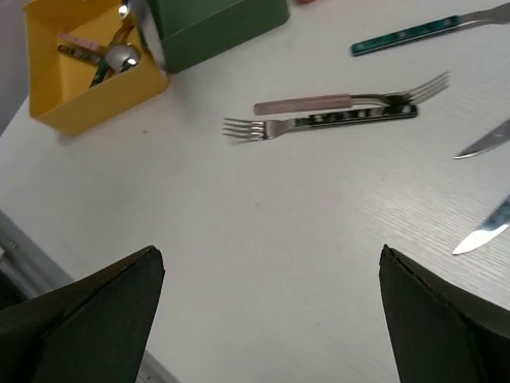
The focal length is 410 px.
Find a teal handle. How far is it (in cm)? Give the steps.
Pixel: (403, 36)
Opposite edges: (351, 51), (458, 21)
Apparent span = sqrt((458 - 351)**2 + (51 - 21)**2) = 111 px
True span ~ 11.5 cm
Distance = focal length * true span / apparent span = 410 * 11.5 / 111 = 42.5 cm
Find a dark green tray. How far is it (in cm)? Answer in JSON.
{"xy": [189, 2], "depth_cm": 56.6}
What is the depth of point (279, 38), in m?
0.499
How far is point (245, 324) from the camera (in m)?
0.419
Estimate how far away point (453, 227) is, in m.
0.377
